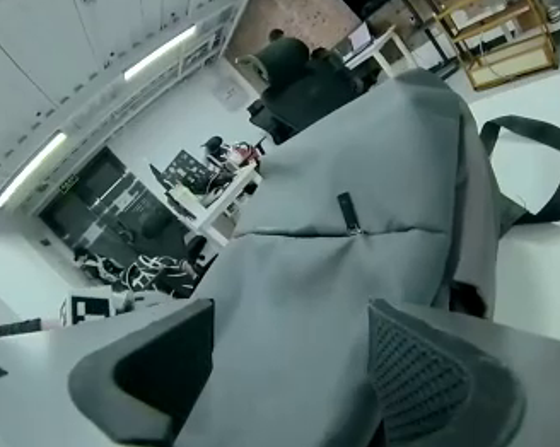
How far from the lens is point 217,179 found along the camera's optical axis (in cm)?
180.7

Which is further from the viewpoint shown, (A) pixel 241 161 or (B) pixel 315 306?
(A) pixel 241 161

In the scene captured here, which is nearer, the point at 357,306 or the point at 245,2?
the point at 357,306

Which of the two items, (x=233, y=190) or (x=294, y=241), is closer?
(x=294, y=241)

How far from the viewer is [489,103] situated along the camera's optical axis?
0.31 metres

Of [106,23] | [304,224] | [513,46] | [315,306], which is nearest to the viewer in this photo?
[315,306]

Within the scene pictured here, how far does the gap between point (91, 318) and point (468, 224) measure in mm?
389

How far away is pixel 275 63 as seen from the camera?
0.71m

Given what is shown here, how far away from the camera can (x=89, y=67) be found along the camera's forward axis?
94.03 inches

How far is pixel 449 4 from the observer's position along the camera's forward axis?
1692 mm

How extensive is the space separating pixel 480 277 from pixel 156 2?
3.81 meters

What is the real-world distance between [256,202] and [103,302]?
9.65 inches

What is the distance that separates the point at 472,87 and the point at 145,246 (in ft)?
10.46

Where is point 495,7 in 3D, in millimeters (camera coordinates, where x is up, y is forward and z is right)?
(1772, 1300, 1893)

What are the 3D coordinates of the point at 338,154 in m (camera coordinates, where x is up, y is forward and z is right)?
(0.053, 0.191, 0.046)

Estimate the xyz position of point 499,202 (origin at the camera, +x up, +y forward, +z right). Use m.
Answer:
(0.011, 0.192, 0.200)

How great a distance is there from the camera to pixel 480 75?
57.66 inches

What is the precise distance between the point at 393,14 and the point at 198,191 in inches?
112.03

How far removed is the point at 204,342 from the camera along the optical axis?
0.309ft

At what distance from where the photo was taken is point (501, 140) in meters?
0.25

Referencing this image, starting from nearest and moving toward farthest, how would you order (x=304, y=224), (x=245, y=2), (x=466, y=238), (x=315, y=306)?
(x=466, y=238) < (x=315, y=306) < (x=304, y=224) < (x=245, y=2)

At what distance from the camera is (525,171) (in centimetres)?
20.7

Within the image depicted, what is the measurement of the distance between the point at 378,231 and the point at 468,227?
50 mm
